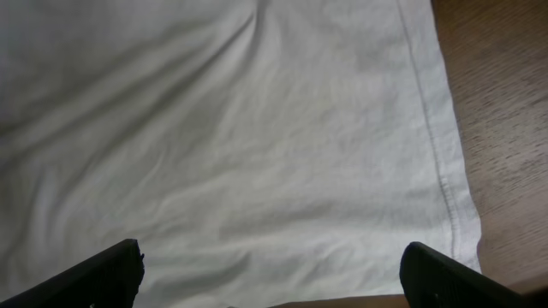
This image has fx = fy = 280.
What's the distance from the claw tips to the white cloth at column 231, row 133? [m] It's 0.155 m.
